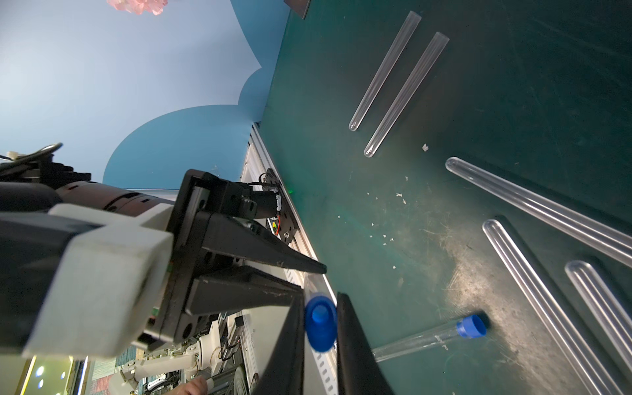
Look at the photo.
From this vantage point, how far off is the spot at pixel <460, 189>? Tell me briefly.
Looks like 8.5 inches.
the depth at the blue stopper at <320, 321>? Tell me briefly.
Estimated at 3.2 inches.
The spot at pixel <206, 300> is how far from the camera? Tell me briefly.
About 4.7 inches.
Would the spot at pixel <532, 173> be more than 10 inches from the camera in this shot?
no
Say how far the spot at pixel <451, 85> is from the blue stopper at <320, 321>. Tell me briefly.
Just about 9.6 inches.
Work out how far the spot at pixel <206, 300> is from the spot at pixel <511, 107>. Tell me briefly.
The distance is about 10.3 inches.
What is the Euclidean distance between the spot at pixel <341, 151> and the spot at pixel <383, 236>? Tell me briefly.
Close to 5.7 inches.
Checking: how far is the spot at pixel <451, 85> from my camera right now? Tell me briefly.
Roughly 8.9 inches from the viewpoint.
